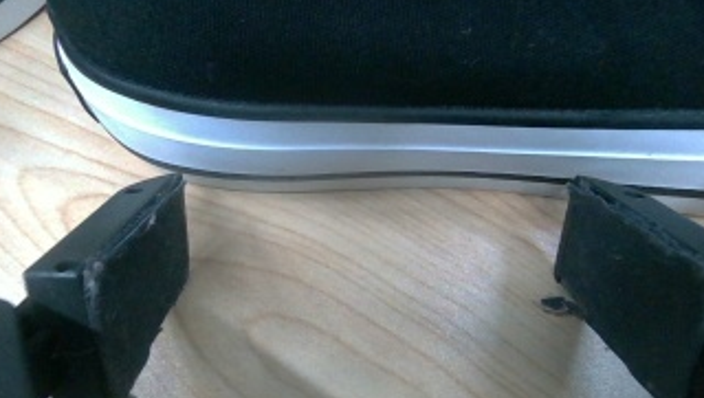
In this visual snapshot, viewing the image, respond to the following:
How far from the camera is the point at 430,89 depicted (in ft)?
0.277

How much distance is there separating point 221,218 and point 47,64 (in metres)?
0.069

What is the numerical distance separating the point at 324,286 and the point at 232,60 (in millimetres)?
50

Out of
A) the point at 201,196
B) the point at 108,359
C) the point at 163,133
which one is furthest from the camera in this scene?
the point at 201,196

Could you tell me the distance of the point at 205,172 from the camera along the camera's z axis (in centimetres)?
9.7

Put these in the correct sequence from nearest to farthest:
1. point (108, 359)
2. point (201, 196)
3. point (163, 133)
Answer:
point (108, 359)
point (163, 133)
point (201, 196)

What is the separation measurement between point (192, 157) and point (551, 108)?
0.067 m

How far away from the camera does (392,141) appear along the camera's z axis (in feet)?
0.298

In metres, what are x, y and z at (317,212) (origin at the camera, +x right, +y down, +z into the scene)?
(-0.008, 0.003, 0.110)

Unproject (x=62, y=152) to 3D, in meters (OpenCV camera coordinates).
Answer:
(-0.071, -0.011, 0.113)

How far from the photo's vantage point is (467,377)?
96mm

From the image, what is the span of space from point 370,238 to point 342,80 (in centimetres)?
3.9

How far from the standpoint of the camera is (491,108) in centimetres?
8.8

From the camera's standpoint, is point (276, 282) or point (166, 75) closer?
point (166, 75)

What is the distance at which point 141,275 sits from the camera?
0.071m

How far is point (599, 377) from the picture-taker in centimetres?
9.7

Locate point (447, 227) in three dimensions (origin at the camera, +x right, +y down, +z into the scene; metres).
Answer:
(0.021, 0.006, 0.109)

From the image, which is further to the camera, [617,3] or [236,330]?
[236,330]

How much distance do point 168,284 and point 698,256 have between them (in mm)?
79

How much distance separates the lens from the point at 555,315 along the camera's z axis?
0.102 meters

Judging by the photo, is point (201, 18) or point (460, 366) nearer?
point (201, 18)

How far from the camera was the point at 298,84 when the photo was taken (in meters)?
0.083

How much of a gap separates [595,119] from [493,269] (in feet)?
0.120
